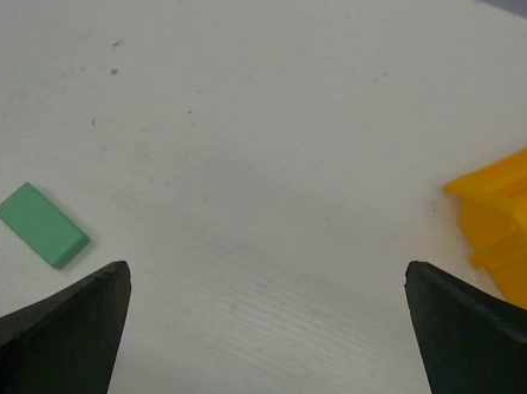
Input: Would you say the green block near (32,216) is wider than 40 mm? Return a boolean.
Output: False
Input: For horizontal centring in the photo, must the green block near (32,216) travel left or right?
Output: Right.
